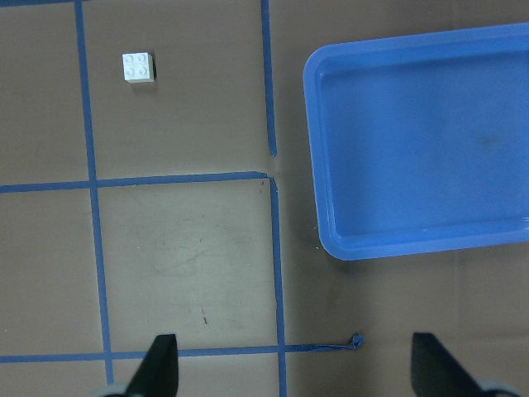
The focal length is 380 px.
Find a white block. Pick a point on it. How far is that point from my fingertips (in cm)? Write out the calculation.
Where the fingertips would meet: pixel (296, 337), depth ≈ 16.0 cm
White block: pixel (138, 70), depth ≈ 48.1 cm
Forward = object depth - fingertip depth = 48.1 - 16.0 = 32.1 cm
Right of the fingertips ≈ -17.5 cm
Down from the fingertips ≈ -21.9 cm
Straight-line distance = √(forward² + right² + down²) = √(32.1² + (-17.5)² + (-21.9)²) = 42.6 cm
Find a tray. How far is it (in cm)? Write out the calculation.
Position in the image: (417, 119)
Edge pixels: (414, 35), (436, 250)
Size in pixels = √((436 - 414)² + (250 - 35)²) = 216 px
Real size ≈ 26.5 cm
Distance = focal length · real size / size in pixels = 380 · 26.5 / 216 = 46.6 cm
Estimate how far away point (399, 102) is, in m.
0.493
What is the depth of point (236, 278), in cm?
51.7
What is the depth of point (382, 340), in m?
0.521
